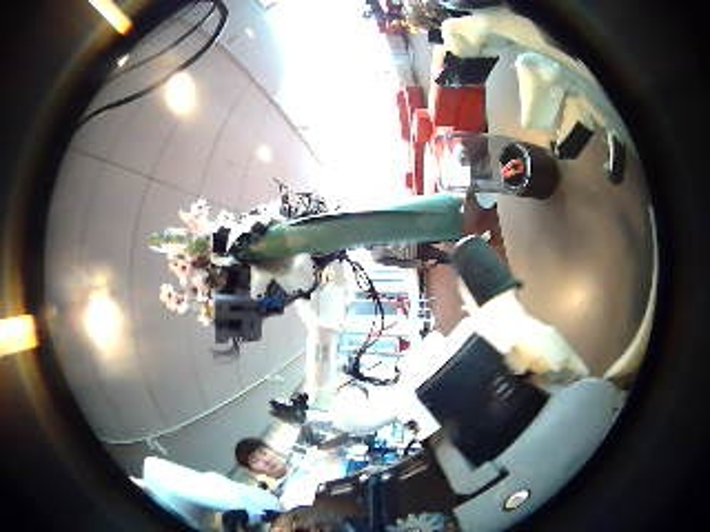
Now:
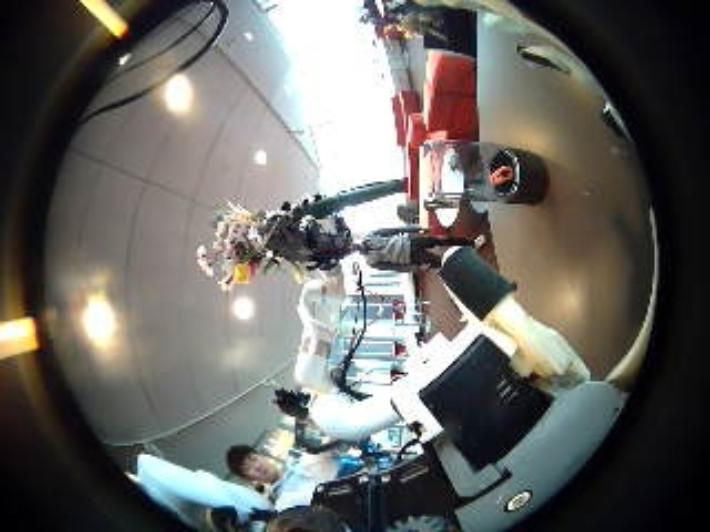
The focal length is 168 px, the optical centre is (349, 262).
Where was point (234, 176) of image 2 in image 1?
[237, 173]
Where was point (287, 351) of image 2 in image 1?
[292, 347]
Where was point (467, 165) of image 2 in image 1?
[475, 157]
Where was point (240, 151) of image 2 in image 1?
[244, 149]
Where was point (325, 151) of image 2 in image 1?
[328, 147]
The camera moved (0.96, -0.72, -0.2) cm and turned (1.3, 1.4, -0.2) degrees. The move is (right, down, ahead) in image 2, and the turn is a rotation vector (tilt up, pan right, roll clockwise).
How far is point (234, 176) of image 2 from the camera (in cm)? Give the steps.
Same point in image 1: (237, 173)
Lens distortion: too large to triangulate
Depth ≈ 177.8 cm
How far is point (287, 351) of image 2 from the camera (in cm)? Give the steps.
Same point in image 1: (292, 347)
Lens distortion: too large to triangulate
Depth ≈ 258.8 cm
